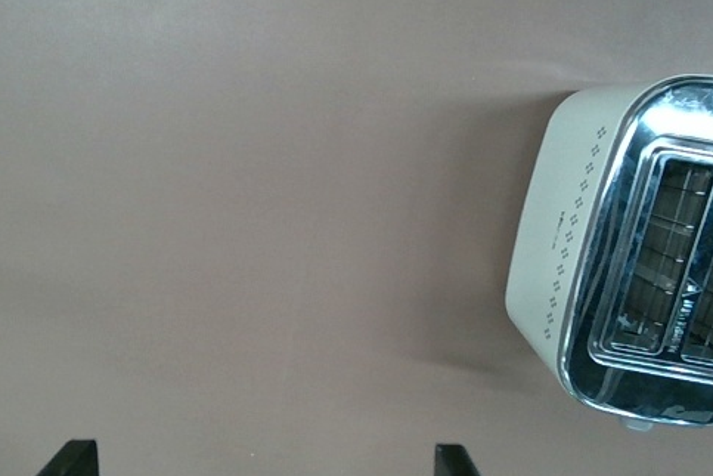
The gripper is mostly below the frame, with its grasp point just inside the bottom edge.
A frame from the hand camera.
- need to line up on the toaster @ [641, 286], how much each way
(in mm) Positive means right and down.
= [+264, +0]
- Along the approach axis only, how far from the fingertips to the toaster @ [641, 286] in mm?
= 263
